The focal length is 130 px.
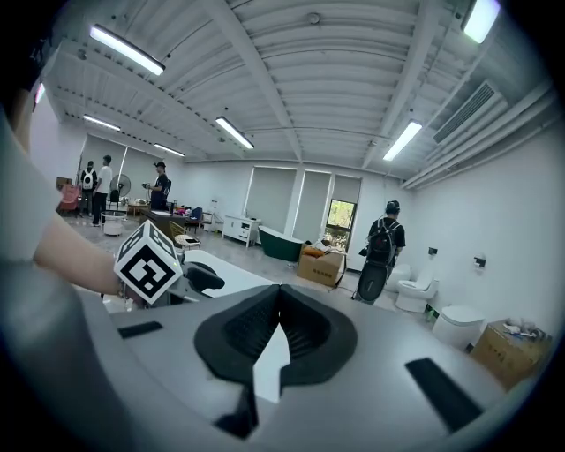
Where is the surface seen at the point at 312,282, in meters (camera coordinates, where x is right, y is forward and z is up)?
(0.536, 2.292, -1.106)

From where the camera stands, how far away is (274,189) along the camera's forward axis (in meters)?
3.952

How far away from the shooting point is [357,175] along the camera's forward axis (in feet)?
10.622

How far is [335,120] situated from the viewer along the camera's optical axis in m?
1.855

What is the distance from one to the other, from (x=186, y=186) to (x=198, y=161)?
46.92 inches

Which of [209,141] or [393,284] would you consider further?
[209,141]

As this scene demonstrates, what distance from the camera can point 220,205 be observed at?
14.583ft

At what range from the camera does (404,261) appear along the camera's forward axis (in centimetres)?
262.2

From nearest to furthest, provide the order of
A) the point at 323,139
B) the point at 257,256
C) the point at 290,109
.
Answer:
the point at 290,109 < the point at 323,139 < the point at 257,256

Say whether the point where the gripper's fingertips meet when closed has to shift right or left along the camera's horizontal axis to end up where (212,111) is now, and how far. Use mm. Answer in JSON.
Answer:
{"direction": "left", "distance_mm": 1417}

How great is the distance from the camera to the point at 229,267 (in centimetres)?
106.8

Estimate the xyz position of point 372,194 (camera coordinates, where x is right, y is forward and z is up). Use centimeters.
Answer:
(235.4, 310.5, 73.6)

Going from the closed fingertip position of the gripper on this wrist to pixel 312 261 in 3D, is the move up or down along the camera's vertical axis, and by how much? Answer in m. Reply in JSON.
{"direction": "down", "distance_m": 0.664}

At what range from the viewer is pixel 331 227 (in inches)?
142.16

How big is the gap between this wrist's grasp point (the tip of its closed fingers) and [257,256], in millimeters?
3182

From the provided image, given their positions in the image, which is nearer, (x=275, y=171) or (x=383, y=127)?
(x=383, y=127)

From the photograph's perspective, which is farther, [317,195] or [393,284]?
[317,195]

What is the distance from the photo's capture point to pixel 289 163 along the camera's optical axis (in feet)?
12.402

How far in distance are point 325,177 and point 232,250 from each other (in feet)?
10.336

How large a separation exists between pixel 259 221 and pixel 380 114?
362.8 cm

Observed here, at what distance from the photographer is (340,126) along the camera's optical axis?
1979mm

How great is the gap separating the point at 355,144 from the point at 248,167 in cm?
320.8

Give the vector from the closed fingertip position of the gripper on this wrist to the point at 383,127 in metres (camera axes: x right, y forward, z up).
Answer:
(1.501, 1.359, 1.476)

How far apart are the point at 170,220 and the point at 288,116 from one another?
2.568 metres

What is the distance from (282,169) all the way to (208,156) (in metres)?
2.992

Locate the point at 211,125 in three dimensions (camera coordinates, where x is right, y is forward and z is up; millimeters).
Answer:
(-1700, 2515, 2282)

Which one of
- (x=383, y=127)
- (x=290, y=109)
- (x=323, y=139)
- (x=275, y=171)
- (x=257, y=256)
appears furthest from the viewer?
(x=275, y=171)
